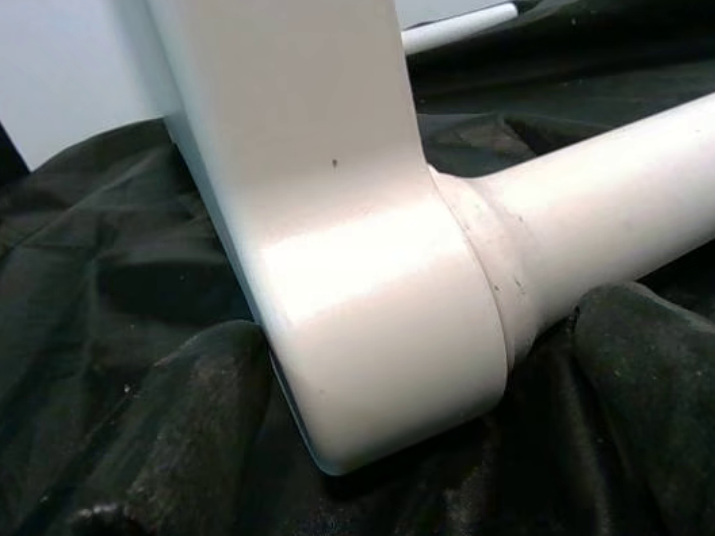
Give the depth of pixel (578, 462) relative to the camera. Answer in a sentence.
The depth is 0.090 m.

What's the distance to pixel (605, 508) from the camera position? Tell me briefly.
0.085 m, roughly.

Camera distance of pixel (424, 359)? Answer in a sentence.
It's roughly 0.083 m from the lens.

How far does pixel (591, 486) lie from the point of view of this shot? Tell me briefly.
0.087 m or so.

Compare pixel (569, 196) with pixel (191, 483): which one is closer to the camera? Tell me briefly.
Pixel (191, 483), I think.

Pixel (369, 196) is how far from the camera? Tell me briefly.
Somewhere near 0.086 m.

